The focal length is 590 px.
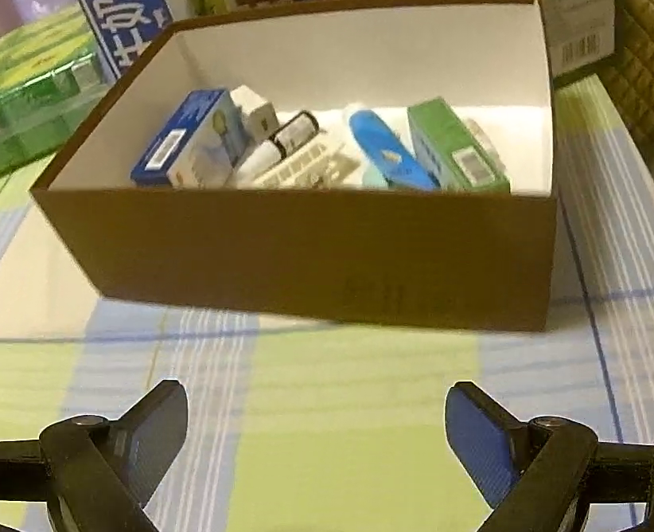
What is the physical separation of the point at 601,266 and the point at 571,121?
0.168 meters

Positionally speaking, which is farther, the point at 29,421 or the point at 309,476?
the point at 29,421

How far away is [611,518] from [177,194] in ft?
0.965

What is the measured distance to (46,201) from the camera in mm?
382

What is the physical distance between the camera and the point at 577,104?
500 millimetres

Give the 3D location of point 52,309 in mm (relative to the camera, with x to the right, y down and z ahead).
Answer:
(-235, 38, 474)

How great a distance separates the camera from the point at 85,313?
0.462 meters

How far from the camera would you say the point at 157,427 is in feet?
0.364

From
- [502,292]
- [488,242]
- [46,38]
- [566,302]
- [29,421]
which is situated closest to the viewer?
[488,242]

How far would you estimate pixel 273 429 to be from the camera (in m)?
0.357

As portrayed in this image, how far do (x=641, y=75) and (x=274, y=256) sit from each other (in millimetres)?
554

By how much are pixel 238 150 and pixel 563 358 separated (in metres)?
0.331

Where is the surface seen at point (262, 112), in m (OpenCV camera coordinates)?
(-0.059, -0.141, 0.533)

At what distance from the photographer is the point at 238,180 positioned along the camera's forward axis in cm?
51.5

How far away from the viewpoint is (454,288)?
1.121 ft

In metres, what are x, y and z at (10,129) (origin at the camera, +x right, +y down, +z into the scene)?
(-0.365, -0.156, 0.606)

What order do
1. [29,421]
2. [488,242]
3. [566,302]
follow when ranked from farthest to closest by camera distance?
[29,421] > [566,302] > [488,242]

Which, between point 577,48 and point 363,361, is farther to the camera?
point 577,48

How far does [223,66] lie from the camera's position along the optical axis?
557 millimetres

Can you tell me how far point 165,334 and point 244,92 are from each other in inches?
9.96

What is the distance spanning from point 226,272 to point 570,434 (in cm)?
31.9

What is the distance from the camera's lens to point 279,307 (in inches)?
16.04

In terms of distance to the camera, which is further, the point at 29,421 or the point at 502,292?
the point at 29,421
